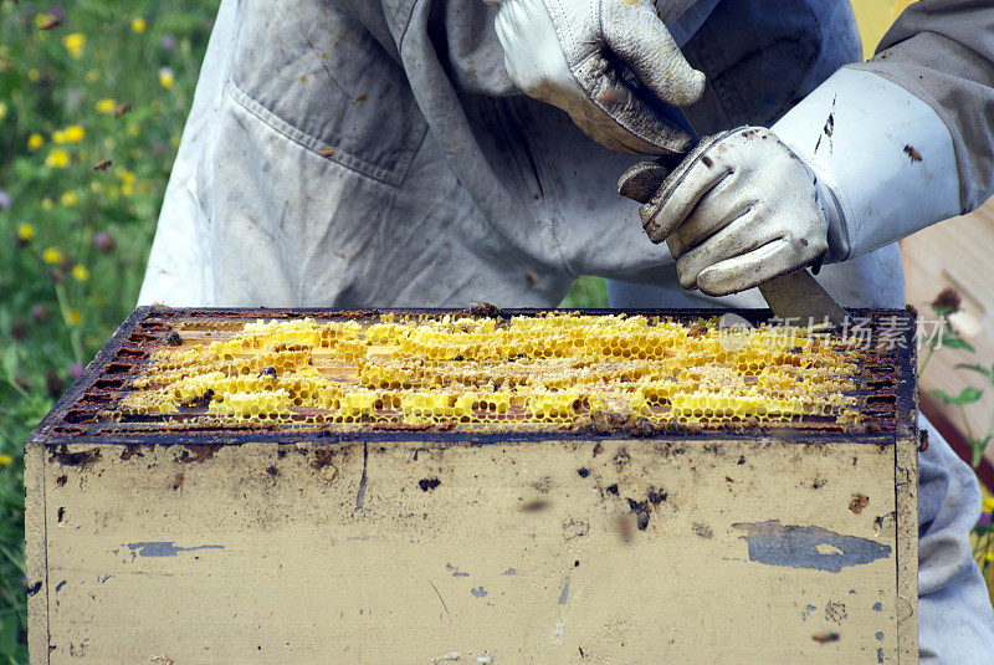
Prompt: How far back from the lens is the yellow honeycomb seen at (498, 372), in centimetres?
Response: In camera coordinates, the yellow honeycomb seen at (498, 372) has a depth of 103.7 cm.

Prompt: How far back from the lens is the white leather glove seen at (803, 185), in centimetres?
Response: In camera coordinates, the white leather glove seen at (803, 185) has a depth of 106.3 cm.

